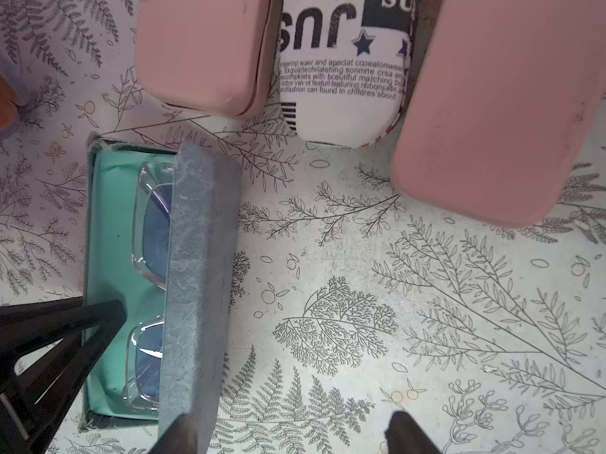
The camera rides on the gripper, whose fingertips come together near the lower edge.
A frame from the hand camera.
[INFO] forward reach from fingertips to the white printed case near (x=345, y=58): 109 millimeters.
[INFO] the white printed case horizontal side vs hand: Right.
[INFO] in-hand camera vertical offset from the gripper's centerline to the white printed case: Up by 94 millimeters.
